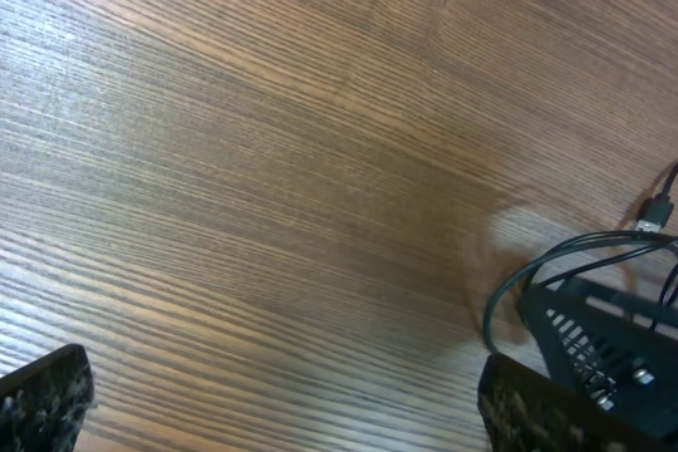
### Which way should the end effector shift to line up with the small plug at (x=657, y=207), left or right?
right

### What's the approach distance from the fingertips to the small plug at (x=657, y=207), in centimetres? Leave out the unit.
18.6

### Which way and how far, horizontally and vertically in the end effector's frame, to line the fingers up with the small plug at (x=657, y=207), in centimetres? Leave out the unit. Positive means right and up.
[25.4, -3.8]

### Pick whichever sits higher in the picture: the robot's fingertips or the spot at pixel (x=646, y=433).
the robot's fingertips

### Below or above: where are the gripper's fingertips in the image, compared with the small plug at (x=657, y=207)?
below

